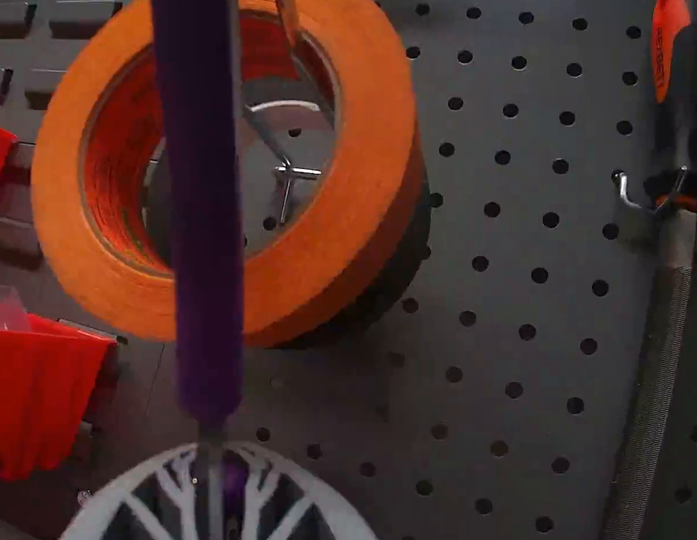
[request] Of the two, the point at 17,48 and the point at 636,393, which one is farther back?
[reply] the point at 17,48
[request] Of the two, the point at 290,479 and the point at 78,427, which one is farther back?
[reply] the point at 78,427
[request] Judging from the image, how far is the point at 505,266 from the point at 636,393? A rough figure will do.
[reply] about 3 in
[request] Estimate the real-world distance between the point at 78,427 and the point at 404,412. A rough figure will do.
[reply] about 7 in
[request] Estimate the true distance between the point at 467,288 and the point at 290,479. A rough figure will do.
[reply] about 7 in
